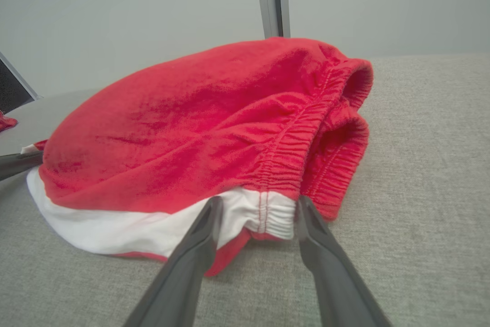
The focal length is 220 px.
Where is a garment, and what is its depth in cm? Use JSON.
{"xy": [231, 123], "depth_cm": 13.0}
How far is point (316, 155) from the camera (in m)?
0.13
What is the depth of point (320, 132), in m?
0.12
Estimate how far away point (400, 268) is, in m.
0.11
